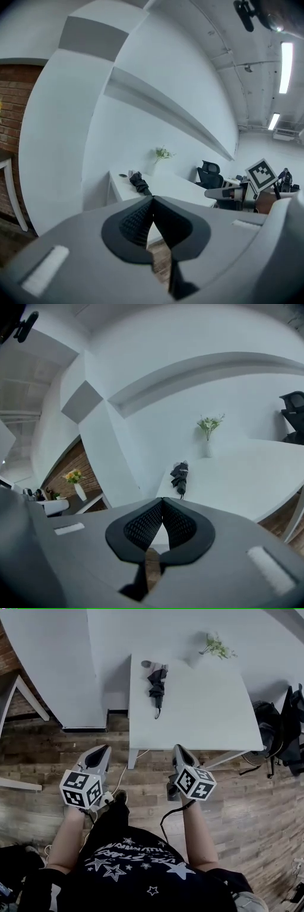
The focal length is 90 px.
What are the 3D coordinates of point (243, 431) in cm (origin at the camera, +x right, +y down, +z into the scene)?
(72.6, -19.4, 49.6)

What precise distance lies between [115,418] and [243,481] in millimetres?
862

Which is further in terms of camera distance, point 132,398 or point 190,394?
point 132,398

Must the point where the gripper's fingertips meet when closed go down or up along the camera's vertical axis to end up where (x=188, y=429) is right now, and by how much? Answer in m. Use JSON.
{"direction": "up", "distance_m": 0.254}

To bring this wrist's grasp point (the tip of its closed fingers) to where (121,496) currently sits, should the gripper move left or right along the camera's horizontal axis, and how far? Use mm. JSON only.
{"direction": "left", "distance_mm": 269}

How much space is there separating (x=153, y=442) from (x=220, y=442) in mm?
546

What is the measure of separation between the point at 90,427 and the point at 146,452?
1.740 ft

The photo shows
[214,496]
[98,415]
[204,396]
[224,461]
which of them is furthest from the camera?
[98,415]

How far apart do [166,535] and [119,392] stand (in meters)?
0.851

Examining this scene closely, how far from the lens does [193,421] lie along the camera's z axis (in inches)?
23.99

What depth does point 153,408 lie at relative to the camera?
2.229 feet

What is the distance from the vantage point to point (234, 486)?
231 mm

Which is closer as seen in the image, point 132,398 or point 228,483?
point 228,483

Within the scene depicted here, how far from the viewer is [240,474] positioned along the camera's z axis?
258 millimetres

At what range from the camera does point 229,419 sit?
0.517m

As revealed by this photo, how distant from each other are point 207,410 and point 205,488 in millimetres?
577

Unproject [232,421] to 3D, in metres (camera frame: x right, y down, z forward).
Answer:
(0.626, -0.269, 0.511)

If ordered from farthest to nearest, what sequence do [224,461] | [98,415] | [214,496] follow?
[98,415] > [224,461] > [214,496]

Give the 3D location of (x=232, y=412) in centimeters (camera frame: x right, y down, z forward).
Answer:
(61.6, -34.5, 49.8)

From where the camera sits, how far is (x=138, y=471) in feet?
2.351

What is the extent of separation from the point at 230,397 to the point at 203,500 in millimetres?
791

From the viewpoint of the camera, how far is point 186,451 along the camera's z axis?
2.202ft

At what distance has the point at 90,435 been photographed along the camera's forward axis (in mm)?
690

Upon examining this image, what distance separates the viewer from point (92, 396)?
21.87 inches

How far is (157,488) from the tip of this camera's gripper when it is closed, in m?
0.752

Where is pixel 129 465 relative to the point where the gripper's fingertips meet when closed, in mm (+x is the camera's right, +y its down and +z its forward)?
(-167, 20, 537)

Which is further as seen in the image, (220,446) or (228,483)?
(220,446)
